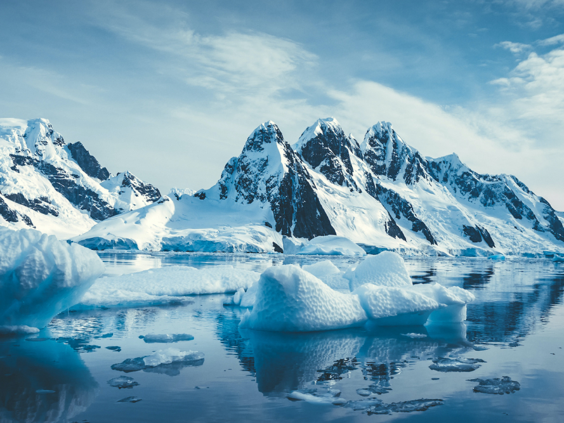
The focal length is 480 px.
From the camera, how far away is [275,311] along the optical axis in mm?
10874

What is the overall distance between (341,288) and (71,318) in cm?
826

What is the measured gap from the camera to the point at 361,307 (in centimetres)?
1152

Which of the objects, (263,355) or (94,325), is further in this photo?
(94,325)

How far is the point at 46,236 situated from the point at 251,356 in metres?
5.24

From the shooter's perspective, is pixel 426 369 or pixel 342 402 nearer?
pixel 342 402

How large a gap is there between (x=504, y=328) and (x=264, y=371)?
7121mm

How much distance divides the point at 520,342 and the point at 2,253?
10.6 meters

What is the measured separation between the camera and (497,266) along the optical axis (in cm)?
5490

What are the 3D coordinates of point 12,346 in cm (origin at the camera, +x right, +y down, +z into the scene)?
(-492, 248, 915)

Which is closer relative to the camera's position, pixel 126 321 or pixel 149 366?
pixel 149 366

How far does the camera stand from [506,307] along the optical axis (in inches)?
612

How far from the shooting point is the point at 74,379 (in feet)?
22.9

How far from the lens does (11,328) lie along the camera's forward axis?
10.3 meters

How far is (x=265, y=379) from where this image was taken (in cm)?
703

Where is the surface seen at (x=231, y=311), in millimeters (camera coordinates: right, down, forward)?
(-1494, 3041, 14645)

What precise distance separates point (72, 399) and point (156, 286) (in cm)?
1135

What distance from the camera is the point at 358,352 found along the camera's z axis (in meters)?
8.83

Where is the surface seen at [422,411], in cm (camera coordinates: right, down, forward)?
(168, 238, 559)

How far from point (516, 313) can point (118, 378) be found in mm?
11917

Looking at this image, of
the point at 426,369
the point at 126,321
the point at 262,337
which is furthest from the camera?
the point at 126,321

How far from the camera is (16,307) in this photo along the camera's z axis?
10229 mm

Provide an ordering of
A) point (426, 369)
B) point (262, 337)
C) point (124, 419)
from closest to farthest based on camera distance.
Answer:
point (124, 419) < point (426, 369) < point (262, 337)
